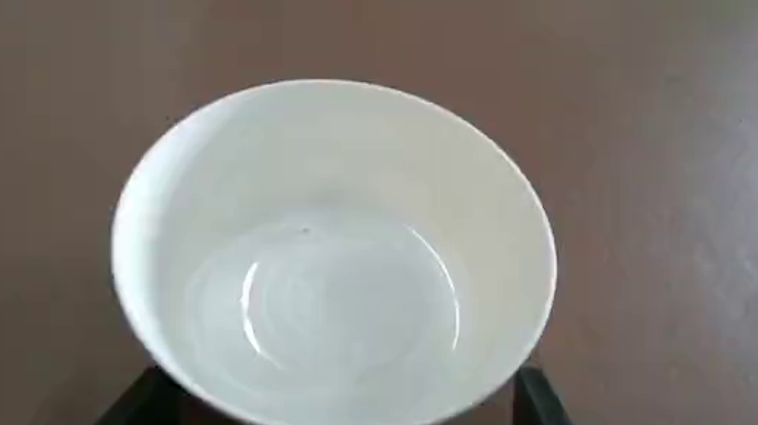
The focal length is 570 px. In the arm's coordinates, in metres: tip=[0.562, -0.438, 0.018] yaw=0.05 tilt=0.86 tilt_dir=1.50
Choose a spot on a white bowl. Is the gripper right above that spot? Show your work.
White bowl: pixel (335, 258)
Going straight down, the gripper lands at: (346, 397)
Error right in the image: about -0.007 m
Error up in the image: about 0.049 m
Image right, in the arm's axes = (cos(yaw), sin(yaw)) = (cos(0.05), sin(0.05)) = (0.999, 0.050)
Image up, in the arm's axes = (-sin(yaw), cos(yaw)) = (-0.050, 0.999)
Move = error right * image right + error up * image up = -0.007 * (0.999, 0.050) + 0.049 * (-0.050, 0.999) = (-0.009, 0.049) m
Goal = tip + move = (0.562, -0.438) + (-0.009, 0.049) = (0.553, -0.389) m
Distance to move = sqrt((-0.009)^2 + 0.049^2) = 0.050 m
Lined up (within 0.02 m)? 0.050 >= 0.02, so no
